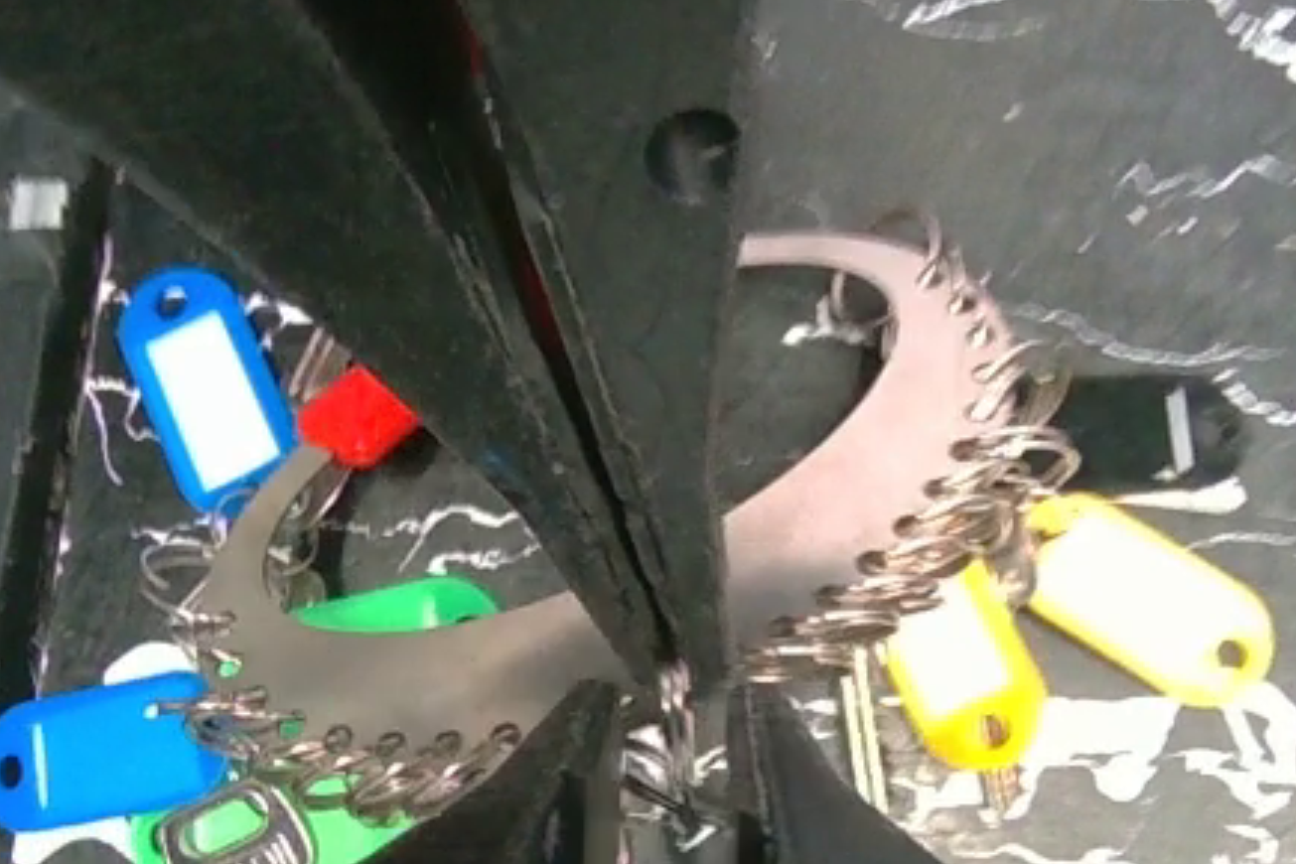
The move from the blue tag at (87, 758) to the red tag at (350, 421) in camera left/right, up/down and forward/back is 41 mm right, 55 mm up and 7 mm forward.
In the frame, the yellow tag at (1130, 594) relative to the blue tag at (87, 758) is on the right.
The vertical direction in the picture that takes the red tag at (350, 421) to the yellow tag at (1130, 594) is down.
